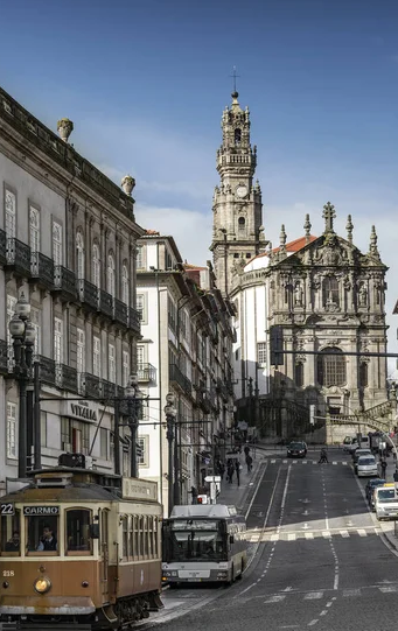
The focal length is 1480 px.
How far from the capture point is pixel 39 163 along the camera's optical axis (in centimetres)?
5564

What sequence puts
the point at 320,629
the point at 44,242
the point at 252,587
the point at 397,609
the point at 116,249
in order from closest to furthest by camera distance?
the point at 320,629 < the point at 397,609 < the point at 252,587 < the point at 44,242 < the point at 116,249

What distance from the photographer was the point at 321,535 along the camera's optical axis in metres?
78.3

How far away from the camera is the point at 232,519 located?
166ft

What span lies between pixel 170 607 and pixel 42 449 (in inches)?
633

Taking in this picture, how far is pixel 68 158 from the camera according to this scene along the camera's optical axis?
59574mm

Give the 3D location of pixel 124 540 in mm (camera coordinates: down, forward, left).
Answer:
(4476, 29434, 1484)

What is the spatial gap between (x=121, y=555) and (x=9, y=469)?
22.1 m

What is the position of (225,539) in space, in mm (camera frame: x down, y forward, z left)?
(7316, 48364, -876)

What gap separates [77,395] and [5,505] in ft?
97.9

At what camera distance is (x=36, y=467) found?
1355 inches

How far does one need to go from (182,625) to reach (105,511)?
3275 mm

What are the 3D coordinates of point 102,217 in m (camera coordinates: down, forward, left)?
(-4.30, 64.92, 4.25)

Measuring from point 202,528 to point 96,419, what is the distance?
1321cm

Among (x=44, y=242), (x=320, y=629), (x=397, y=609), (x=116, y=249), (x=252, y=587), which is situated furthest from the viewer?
(x=116, y=249)

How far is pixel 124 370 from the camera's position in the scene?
67193mm

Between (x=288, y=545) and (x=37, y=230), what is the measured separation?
2518 centimetres

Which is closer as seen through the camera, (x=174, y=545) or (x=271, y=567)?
(x=174, y=545)

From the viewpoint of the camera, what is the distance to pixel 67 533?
27573 mm

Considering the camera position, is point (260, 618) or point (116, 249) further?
point (116, 249)

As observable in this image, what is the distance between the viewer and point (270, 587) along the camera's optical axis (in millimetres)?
46337

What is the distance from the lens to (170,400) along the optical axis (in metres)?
57.5

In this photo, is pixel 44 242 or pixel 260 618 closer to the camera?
pixel 260 618
